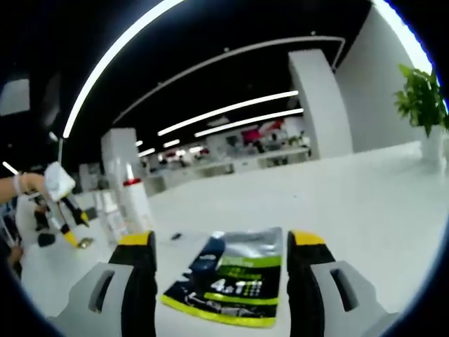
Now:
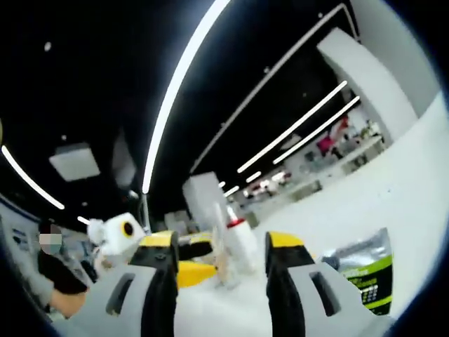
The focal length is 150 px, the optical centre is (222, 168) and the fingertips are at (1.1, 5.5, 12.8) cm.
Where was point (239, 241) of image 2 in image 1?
[133, 201]
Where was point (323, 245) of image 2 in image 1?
[215, 226]
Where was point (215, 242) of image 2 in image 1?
[111, 199]
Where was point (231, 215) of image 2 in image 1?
[128, 173]
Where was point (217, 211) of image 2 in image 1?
[117, 166]
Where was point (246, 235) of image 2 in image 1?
[140, 196]
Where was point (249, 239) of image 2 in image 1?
[142, 201]
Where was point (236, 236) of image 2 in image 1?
[131, 196]
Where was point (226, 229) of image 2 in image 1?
[123, 187]
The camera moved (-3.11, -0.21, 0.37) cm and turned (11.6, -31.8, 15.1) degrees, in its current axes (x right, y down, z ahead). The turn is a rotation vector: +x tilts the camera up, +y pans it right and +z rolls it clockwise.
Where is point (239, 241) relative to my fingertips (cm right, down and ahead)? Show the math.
Match in image 1: (133, 201)
Lens distortion: too large to triangulate
Depth by eye ≈ 28.6 cm
Right of the camera ≈ 3.5 cm
Down from the camera ≈ 15.3 cm
From the fingertips = (right, down, depth) - fingertips = (3.5, 15.3, 28.6) - (1.1, 5.5, 12.8) = (2.4, 9.8, 15.8) cm
Would the fingertips close on that exact spot? no
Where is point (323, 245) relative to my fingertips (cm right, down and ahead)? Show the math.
Match in image 1: (215, 226)
Lens distortion: too large to triangulate
Depth by eye ≈ 21.4 cm
Right of the camera ≈ 19.8 cm
Down from the camera ≈ 15.2 cm
From the fingertips = (right, down, depth) - fingertips = (19.8, 15.2, 21.4) - (1.1, 5.5, 12.8) = (18.7, 9.7, 8.6) cm
Would the fingertips close on that exact spot? no
